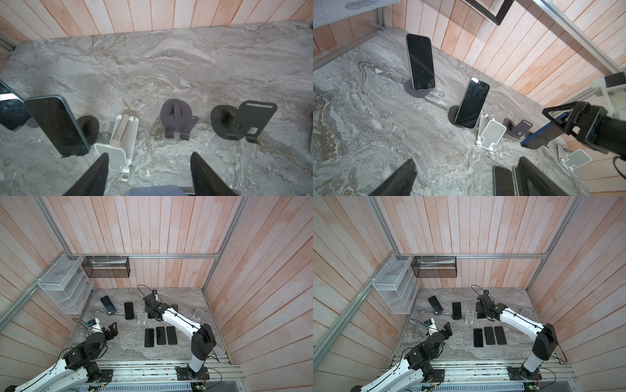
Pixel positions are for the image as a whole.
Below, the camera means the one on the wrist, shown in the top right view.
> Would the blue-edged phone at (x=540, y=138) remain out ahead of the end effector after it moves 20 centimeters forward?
no
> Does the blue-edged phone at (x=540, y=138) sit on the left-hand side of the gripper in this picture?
no
